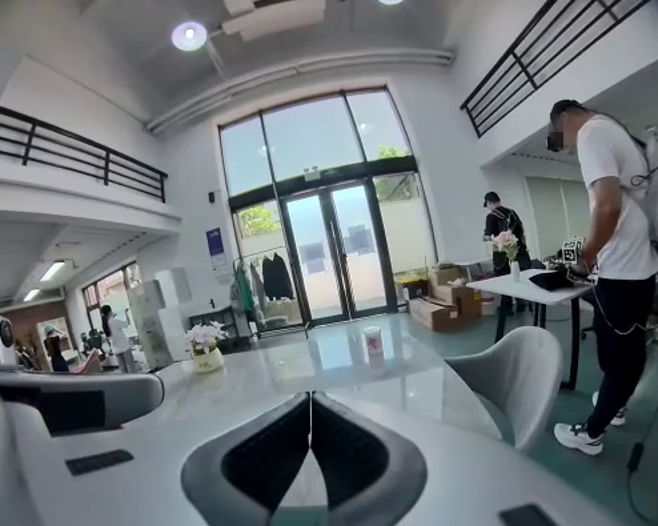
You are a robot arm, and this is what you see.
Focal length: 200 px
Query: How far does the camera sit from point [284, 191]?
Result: Roughly 343cm
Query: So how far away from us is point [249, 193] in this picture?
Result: Roughly 343cm
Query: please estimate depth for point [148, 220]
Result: Roughly 252cm
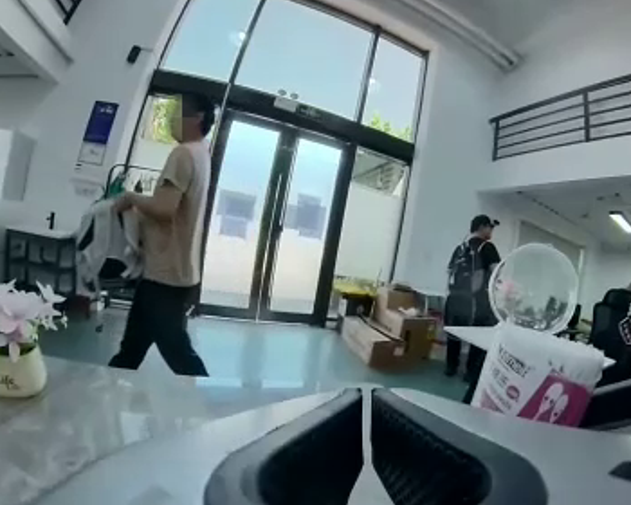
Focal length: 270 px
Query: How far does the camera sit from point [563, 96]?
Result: Roughly 234cm
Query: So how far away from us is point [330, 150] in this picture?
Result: Roughly 331cm
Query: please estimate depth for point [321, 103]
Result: Roughly 323cm
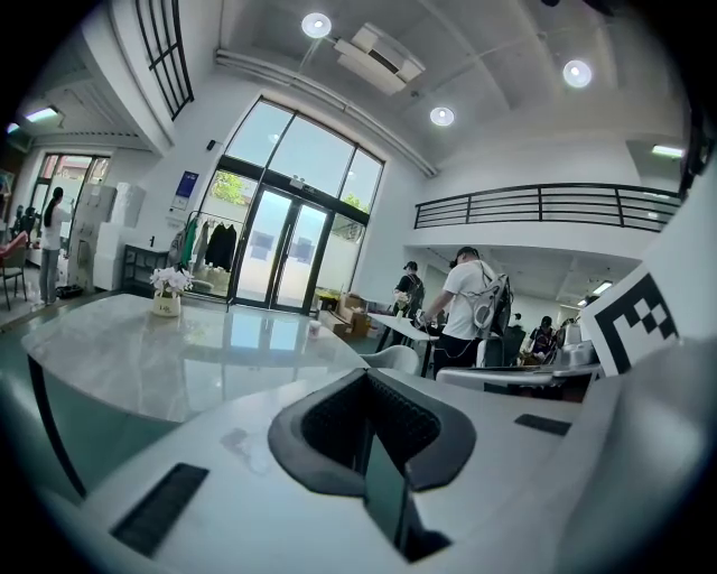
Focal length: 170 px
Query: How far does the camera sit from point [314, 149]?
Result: Roughly 305cm
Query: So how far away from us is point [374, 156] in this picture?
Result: Roughly 382cm
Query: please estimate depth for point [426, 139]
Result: Roughly 388cm
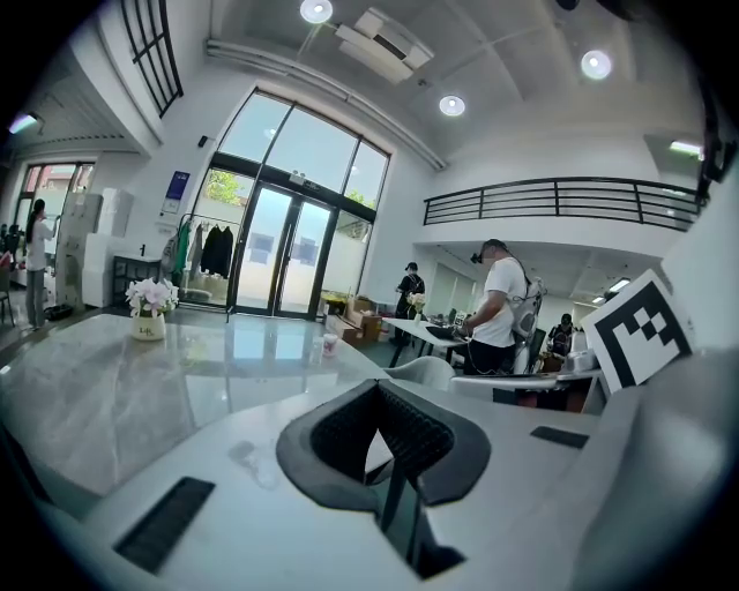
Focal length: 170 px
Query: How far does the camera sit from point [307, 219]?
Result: Roughly 306cm
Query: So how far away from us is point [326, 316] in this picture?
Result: Roughly 330cm
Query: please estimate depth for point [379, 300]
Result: Roughly 400cm
